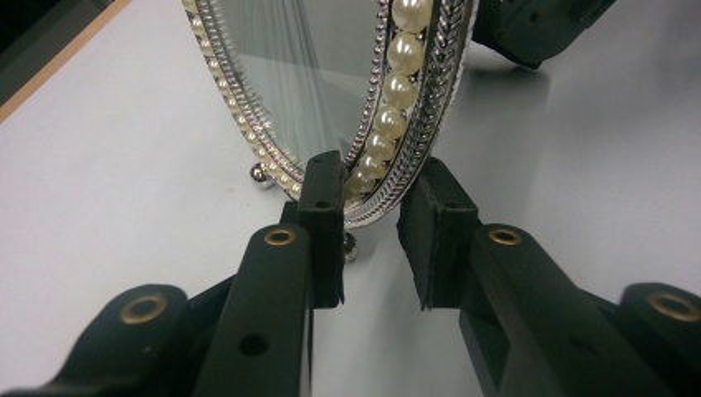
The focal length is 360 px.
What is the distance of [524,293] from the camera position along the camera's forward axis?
0.195 feet

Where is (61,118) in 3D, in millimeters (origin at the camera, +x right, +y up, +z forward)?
(-220, 61, 271)

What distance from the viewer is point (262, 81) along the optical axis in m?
0.132

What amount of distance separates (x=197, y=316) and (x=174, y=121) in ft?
0.632

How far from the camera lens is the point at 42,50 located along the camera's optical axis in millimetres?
1396

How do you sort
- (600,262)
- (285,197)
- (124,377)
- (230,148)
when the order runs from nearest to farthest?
(124,377)
(600,262)
(285,197)
(230,148)

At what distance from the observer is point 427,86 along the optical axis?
0.076 m

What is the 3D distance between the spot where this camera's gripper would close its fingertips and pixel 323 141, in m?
0.029

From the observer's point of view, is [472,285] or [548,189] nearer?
[472,285]

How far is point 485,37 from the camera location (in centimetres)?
13.6

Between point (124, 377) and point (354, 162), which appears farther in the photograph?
point (354, 162)

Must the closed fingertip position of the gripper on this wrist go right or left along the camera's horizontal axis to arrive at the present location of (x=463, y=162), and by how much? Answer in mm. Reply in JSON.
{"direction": "right", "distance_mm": 36}

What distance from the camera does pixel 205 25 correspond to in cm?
12.6

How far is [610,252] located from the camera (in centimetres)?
11.3

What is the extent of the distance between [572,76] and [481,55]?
43 millimetres

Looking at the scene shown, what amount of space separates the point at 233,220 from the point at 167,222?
0.128 ft

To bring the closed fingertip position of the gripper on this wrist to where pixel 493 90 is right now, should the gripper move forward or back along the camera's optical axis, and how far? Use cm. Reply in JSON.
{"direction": "forward", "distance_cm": 5.1}

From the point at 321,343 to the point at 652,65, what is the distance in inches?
6.68

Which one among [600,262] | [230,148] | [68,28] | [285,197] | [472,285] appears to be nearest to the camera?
[472,285]

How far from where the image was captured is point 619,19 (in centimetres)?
16.2

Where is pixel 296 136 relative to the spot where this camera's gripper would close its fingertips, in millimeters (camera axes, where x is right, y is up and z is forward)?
(-29, 25, 19)

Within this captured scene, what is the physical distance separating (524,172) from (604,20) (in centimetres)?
9.3

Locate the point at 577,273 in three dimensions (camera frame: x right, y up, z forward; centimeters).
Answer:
(7.2, -2.4, 11.3)

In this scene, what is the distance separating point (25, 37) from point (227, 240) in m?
1.810

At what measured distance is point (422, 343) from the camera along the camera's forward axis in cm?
11.5

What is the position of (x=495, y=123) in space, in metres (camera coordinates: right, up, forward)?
(0.061, 0.032, 0.152)

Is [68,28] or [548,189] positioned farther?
[68,28]
